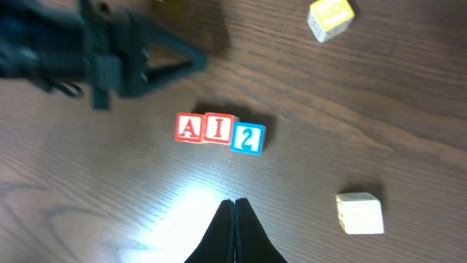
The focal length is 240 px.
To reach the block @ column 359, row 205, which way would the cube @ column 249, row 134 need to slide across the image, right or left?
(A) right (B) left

(A) right

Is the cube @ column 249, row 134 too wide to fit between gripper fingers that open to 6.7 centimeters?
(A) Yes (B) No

(B) No

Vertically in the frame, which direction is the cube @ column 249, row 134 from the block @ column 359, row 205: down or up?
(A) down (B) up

(B) up

